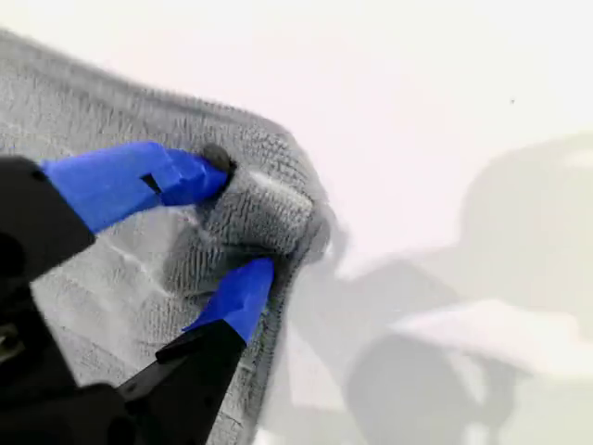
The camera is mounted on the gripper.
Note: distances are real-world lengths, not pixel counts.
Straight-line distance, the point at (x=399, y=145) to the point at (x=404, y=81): 1.8 centimetres.
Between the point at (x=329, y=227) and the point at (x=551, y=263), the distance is 6.9 centimetres.
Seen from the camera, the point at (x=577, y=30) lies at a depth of 11.0 centimetres.
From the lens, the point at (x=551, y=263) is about 12.8 centimetres away.
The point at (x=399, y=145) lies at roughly 12.8 centimetres from the camera.
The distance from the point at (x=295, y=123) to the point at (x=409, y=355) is 9.0 centimetres.
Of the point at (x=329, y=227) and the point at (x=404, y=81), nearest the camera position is the point at (x=404, y=81).
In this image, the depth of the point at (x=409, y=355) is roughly 14.9 centimetres.
